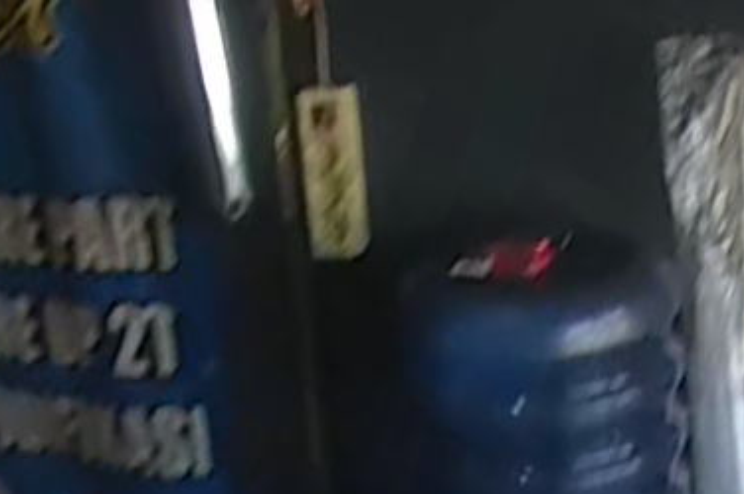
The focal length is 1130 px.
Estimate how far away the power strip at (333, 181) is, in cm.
124.1
